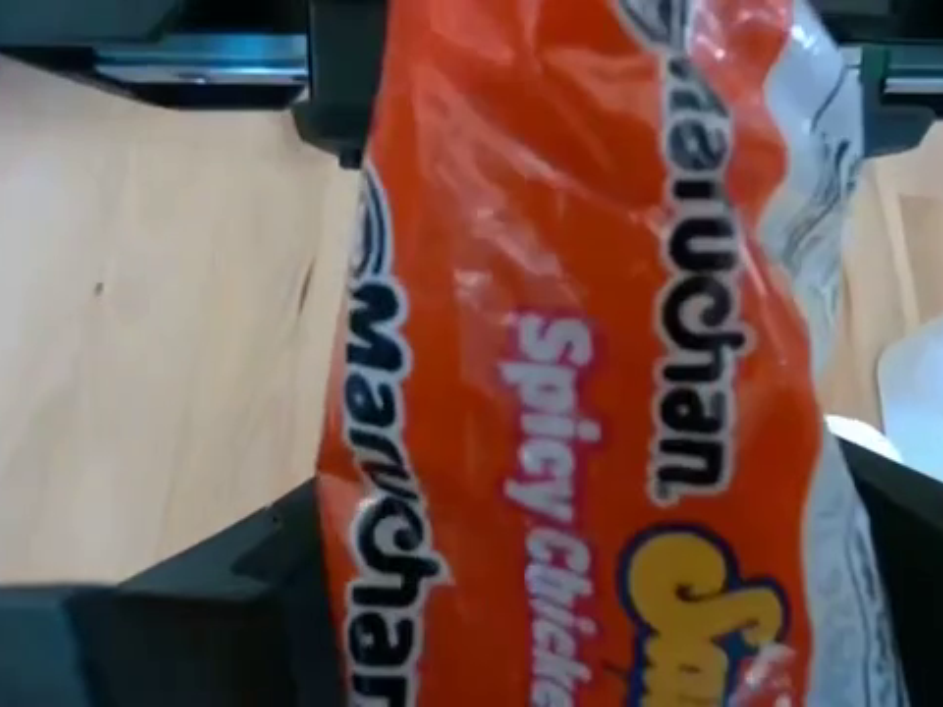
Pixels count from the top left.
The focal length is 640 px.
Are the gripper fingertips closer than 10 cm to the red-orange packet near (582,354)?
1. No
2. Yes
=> 2. Yes
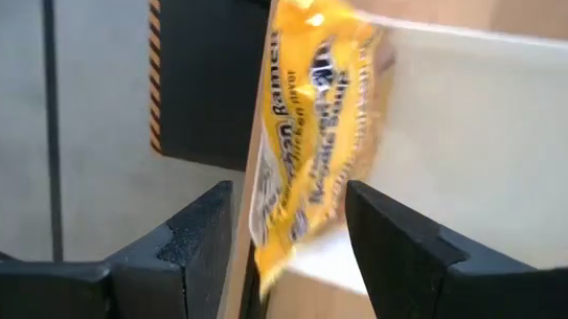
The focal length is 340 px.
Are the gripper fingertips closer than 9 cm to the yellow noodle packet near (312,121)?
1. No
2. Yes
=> 2. Yes
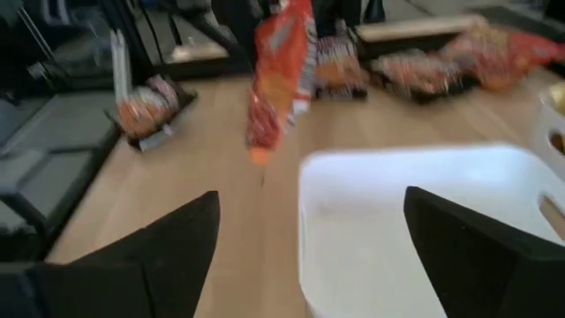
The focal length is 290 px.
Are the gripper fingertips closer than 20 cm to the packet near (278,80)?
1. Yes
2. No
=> 1. Yes
